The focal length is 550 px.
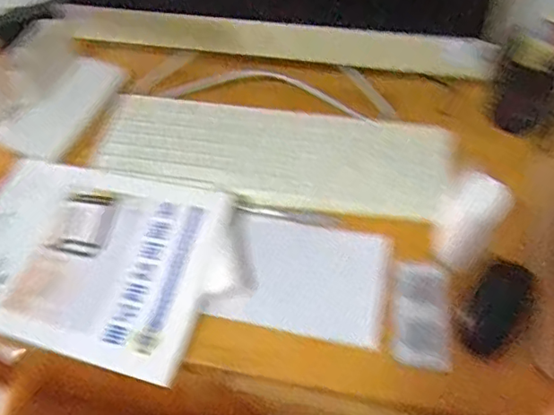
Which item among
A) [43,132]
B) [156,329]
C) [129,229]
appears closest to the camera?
[156,329]

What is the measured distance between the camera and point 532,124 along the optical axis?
643mm

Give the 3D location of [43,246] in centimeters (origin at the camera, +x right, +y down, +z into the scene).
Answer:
(-25.9, 4.3, 60.8)

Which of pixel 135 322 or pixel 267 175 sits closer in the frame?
pixel 135 322

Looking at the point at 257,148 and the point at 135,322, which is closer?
the point at 135,322

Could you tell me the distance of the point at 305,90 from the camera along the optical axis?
71.8cm

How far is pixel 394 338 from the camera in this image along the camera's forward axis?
53.9cm

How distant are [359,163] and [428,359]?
227mm

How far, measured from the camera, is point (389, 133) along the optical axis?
25.51 inches

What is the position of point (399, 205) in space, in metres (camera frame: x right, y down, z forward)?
(0.134, -0.002, 0.599)

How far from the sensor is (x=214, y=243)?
583 mm

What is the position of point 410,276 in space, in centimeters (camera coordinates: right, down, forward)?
(13.7, 7.1, 56.3)

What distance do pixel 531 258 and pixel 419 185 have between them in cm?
13.6

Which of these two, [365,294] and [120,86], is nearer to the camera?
[365,294]

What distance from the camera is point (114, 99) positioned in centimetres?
71.2

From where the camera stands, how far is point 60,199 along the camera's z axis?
63.4 cm

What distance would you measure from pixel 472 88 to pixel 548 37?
94mm

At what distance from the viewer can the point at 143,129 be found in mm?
668

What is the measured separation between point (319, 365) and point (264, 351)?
5.5cm

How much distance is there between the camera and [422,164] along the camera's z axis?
0.62 meters

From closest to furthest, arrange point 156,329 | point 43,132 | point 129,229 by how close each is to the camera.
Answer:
1. point 156,329
2. point 129,229
3. point 43,132

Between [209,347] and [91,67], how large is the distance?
395 millimetres

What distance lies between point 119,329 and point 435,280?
12.79 inches
